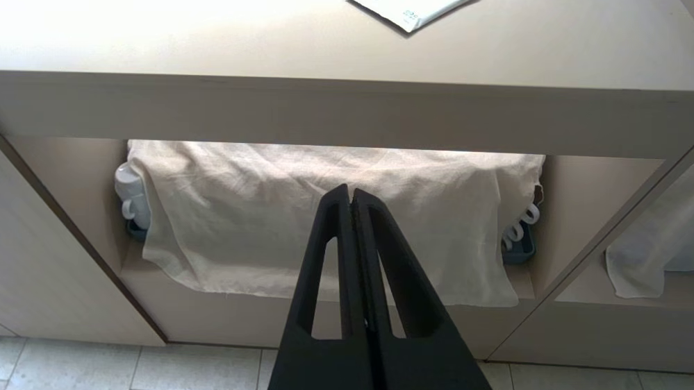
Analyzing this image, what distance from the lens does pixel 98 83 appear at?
0.459 meters

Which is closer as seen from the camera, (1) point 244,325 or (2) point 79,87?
(2) point 79,87

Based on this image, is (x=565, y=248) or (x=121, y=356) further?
(x=121, y=356)

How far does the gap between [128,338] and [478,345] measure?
2.838 ft

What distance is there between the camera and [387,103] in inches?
18.90

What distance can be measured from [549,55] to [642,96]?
3.81 inches

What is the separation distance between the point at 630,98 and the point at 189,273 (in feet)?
2.427

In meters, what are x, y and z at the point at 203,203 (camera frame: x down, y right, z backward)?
(0.016, -0.267, -0.810)

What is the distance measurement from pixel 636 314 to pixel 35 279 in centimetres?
117.5

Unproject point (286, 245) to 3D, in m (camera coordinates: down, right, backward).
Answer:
(0.096, -0.118, -0.852)

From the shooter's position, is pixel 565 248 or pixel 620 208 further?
pixel 565 248

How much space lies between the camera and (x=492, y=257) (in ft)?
2.737

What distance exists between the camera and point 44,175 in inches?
24.05

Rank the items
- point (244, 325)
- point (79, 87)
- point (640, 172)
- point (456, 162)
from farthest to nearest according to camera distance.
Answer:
point (244, 325)
point (456, 162)
point (640, 172)
point (79, 87)

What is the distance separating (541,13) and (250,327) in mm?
836

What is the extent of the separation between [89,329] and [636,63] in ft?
3.842

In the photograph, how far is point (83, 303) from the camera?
90.9 cm

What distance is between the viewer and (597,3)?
555mm

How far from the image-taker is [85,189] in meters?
0.707

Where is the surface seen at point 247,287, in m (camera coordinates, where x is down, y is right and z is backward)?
(0.179, -0.194, -0.849)

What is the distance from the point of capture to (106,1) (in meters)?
0.531

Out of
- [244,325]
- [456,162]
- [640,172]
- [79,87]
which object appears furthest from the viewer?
[244,325]

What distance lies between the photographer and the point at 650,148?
0.540 metres
